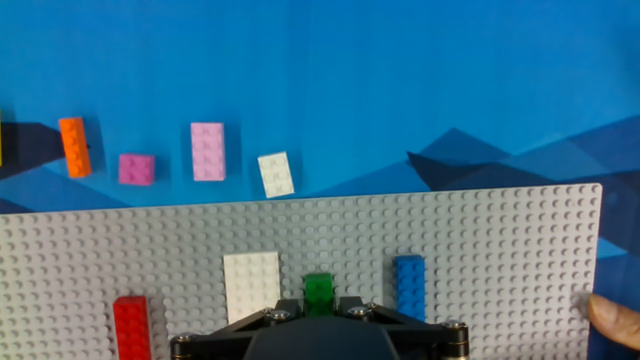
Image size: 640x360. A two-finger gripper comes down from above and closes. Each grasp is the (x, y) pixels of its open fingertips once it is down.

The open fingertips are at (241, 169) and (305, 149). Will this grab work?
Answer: Yes

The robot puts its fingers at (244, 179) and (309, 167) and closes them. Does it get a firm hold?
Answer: Yes

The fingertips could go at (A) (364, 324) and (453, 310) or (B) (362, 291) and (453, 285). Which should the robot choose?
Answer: B

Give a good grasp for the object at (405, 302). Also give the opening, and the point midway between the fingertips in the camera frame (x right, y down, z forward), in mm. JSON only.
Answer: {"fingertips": [[377, 282], [439, 279]], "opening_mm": 38, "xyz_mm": [52, 58, 279]}

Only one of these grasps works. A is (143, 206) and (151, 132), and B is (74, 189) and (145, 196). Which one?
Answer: A

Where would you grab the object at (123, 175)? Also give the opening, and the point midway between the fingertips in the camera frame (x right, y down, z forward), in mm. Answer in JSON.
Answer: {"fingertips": [[103, 164], [174, 170]], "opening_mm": 40, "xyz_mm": [-105, -11, 258]}

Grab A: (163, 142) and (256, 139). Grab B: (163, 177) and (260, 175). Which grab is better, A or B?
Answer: A

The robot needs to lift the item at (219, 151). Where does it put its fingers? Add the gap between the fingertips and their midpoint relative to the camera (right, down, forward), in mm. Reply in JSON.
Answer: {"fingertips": [[176, 150], [244, 151]], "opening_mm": 38, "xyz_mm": [-65, -20, 258]}

